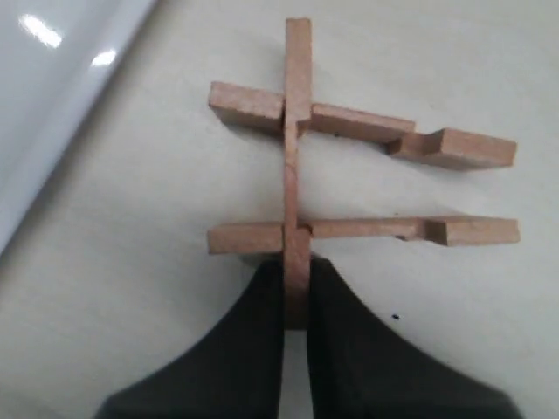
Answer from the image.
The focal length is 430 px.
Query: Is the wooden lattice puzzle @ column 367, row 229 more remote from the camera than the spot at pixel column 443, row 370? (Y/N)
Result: Y.
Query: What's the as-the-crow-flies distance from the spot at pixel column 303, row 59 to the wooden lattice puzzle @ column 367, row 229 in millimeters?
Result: approx 45 millimetres
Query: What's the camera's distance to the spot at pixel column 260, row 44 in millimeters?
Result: Roughly 127 millimetres from the viewpoint.
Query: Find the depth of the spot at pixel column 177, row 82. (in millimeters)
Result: That's 126 millimetres.
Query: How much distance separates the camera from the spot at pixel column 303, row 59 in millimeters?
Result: 102 millimetres.
